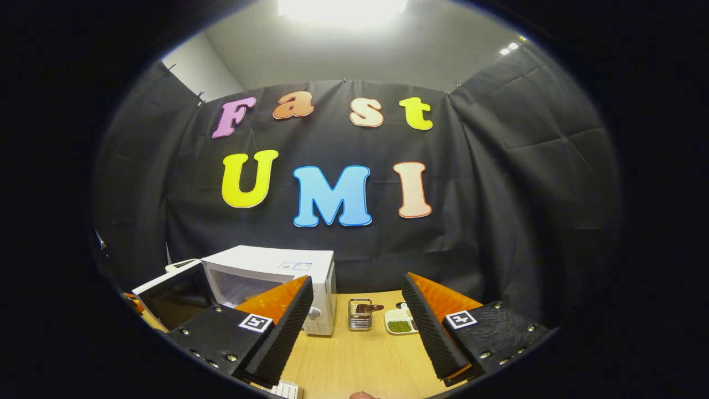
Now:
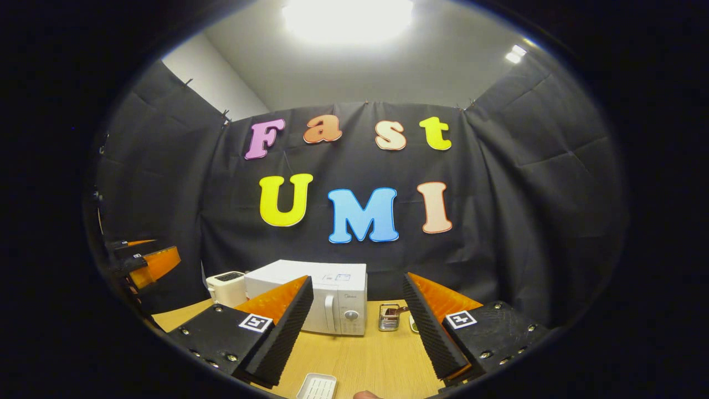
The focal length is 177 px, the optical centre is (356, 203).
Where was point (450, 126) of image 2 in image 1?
[432, 107]
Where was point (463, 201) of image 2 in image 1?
[444, 185]
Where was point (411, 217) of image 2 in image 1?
[386, 199]
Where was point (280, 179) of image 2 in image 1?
[244, 157]
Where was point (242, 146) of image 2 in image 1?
[211, 125]
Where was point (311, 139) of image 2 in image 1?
[280, 115]
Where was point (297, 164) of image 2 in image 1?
[263, 140]
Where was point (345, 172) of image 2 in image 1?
[315, 148]
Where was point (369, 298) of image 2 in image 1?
[338, 291]
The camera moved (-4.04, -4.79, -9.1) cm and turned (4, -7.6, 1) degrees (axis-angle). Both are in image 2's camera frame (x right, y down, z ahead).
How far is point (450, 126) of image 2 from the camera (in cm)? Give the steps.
Same point in image 1: (432, 107)
Lens distortion: too large to triangulate
Depth by eye ≈ 92.7 cm
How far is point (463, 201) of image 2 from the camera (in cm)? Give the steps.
Same point in image 1: (444, 185)
Lens distortion: too large to triangulate
Depth by eye ≈ 82.3 cm
